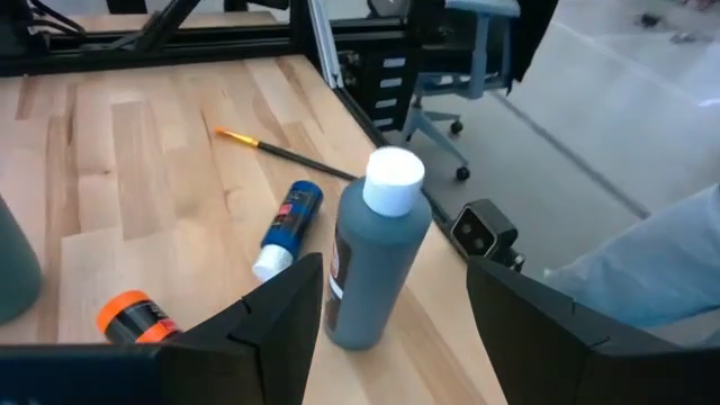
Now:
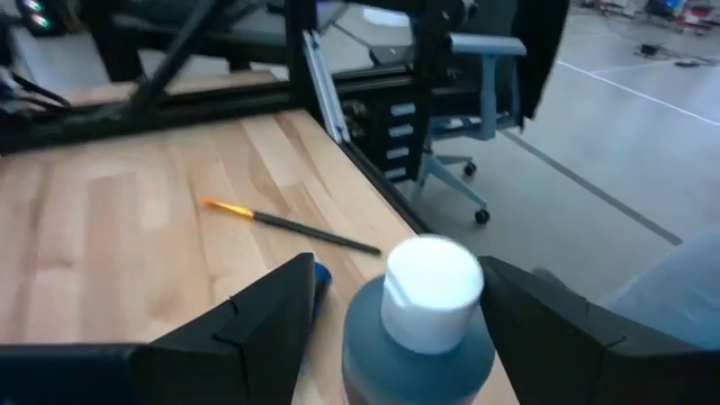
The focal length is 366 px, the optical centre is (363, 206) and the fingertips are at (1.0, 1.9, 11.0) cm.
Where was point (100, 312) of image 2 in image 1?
[137, 209]
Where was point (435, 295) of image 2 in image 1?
[394, 179]
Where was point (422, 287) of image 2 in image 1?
[387, 174]
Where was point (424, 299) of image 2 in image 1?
[389, 180]
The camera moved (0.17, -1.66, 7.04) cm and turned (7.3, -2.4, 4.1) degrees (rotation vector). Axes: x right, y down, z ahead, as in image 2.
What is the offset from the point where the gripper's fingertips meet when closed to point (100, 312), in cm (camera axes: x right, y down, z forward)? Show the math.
Same point in image 1: (137, 209)
Lens distortion: small
Without the rotation = (137, 209) rotated by (-7.3, 2.4, -4.1) degrees = (158, 271)
Shift in x = 158 - 100 = 58 px
Pixels from centre = 158 - 363 = -205 px
Depth = (focal length · move right - pixels from centre · move ahead) / shift = (366 · 0.17 - (-205) · 7.04) / 58 = (62.22 - (-1443.2)) / 58 = 1505.42 / 58 = 26.0 cm
Right of the camera ≈ -19.0 cm
Down from the camera ≈ 7.6 cm
From the fingertips = (right, down, depth) - fingertips = (-19.0, 7.6, 26.0) - (1.0, 1.9, 11.0) = (-20.0, 5.7, 15.0) cm
Would closing now pinch that exact spot? no
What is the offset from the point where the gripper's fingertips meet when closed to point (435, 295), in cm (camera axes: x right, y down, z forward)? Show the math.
Same point in image 1: (394, 179)
Lens distortion: small
Without the rotation = (394, 179) rotated by (-7.3, 2.4, -4.1) degrees = (409, 223)
Shift in y = 223 - 295 = -72 px
Pixels from centre = 223 - 206 = 17 px
Depth = (focal length · move down - pixels from centre · move ahead) / shift = (366 · (-1.66) - 17 · 7.04) / (-72) = (-607.56 - 119.68) / (-72) = -727.24 / (-72) = 10.1 cm
Right of the camera = (x - centre x) · depth / focal length = (435 - 363) · 10.1 / 366 = 2.0 cm
Down from the camera = (y - centre y) · depth / focal length = (295 - 206) · 10.1 / 366 = 2.5 cm
From the fingertips = (right, down, depth) - fingertips = (2.0, 2.5, 10.1) - (1.0, 1.9, 11.0) = (1.0, 0.6, -0.9) cm
Would closing now pinch that exact spot? yes
